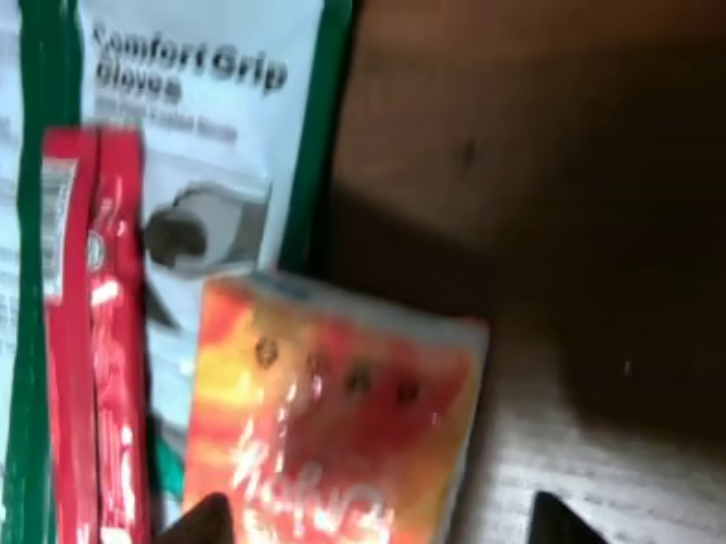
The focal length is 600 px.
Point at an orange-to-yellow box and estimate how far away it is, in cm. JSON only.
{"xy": [336, 443], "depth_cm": 10.5}
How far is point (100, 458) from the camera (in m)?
0.150
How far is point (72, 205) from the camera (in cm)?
13.9
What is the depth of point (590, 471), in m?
0.115
